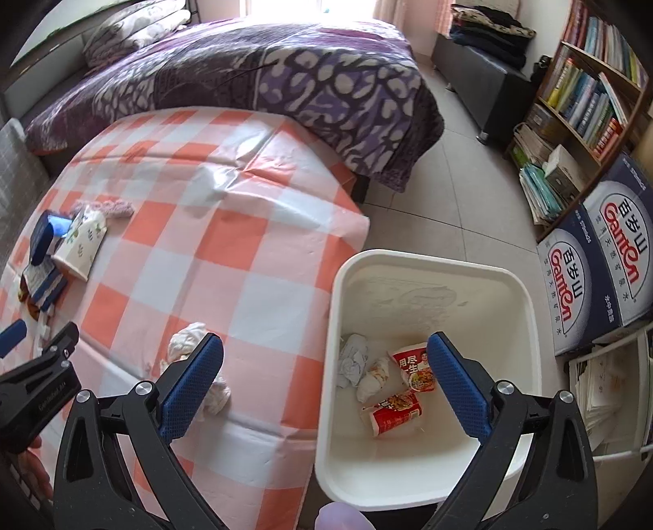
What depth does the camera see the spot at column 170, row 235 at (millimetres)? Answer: The camera is 216 millimetres from the spot at column 170, row 235.
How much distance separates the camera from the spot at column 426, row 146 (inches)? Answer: Estimated at 16.9 inches.
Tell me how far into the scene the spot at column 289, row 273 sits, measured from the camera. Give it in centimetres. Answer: Around 20.8 centimetres.
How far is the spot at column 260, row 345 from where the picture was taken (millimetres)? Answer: It's about 178 millimetres away.
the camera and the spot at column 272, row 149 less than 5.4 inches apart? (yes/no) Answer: No.
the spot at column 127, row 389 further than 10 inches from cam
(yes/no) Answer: No.
